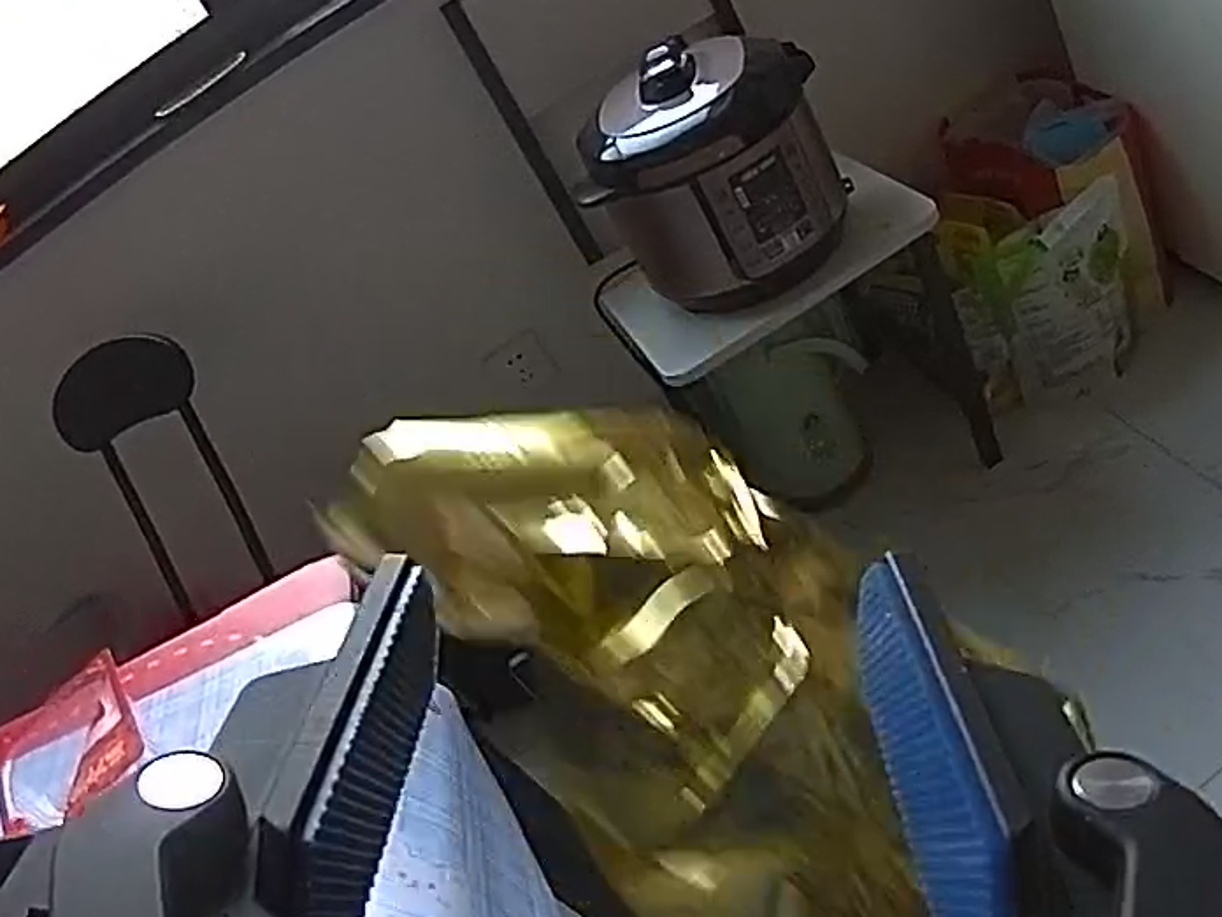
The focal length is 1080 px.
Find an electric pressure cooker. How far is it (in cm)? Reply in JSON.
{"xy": [710, 166], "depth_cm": 116.7}
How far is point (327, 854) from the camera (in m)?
0.07
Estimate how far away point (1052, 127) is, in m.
1.50
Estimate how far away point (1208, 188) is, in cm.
138.7
